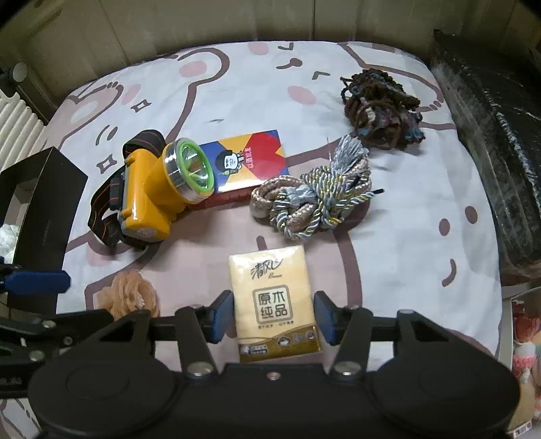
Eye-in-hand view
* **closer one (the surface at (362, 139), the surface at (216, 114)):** the surface at (362, 139)
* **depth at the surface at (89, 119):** 29.3 centimetres
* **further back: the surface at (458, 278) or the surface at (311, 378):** the surface at (458, 278)
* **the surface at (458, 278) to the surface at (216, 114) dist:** 30.1 centimetres
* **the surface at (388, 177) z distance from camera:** 21.9 centimetres
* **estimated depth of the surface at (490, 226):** 19.8 centimetres
